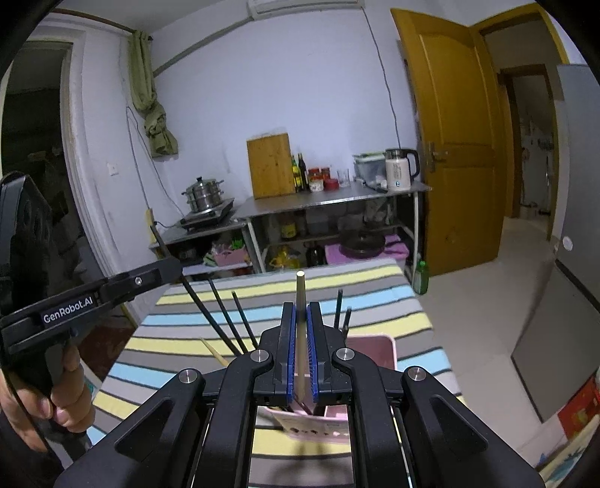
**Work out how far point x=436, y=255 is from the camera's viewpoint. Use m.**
around 1.49 m

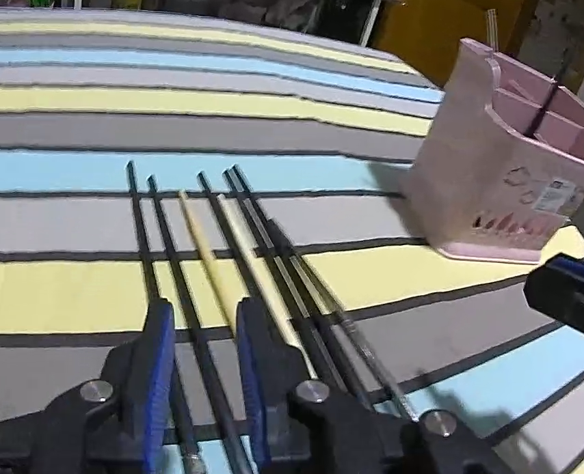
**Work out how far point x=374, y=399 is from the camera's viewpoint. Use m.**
around 0.21 m

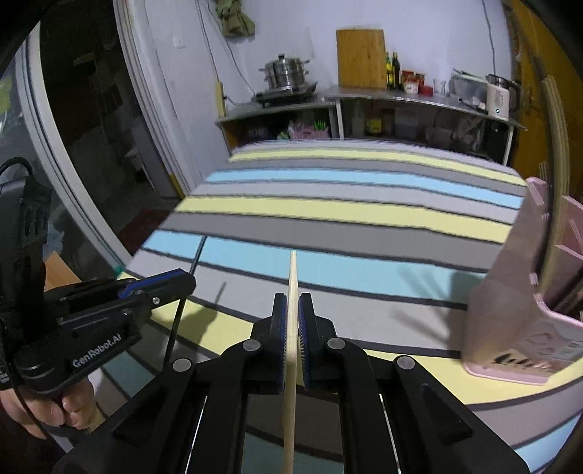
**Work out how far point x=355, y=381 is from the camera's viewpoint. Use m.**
around 0.06 m

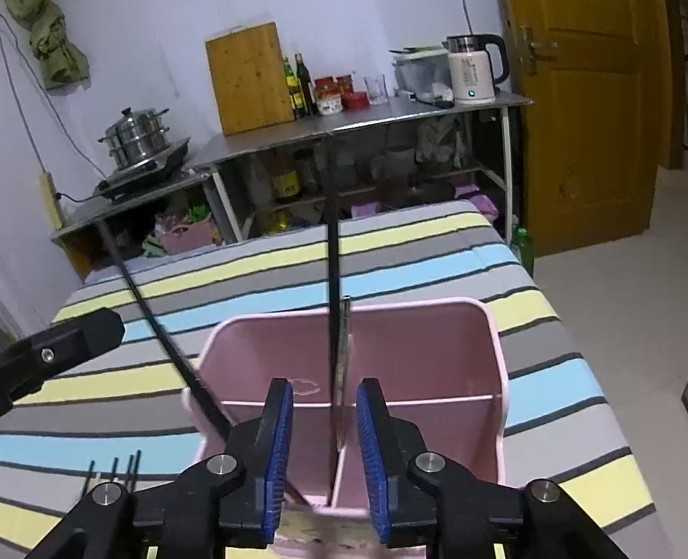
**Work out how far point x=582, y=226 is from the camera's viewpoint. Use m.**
around 1.51 m

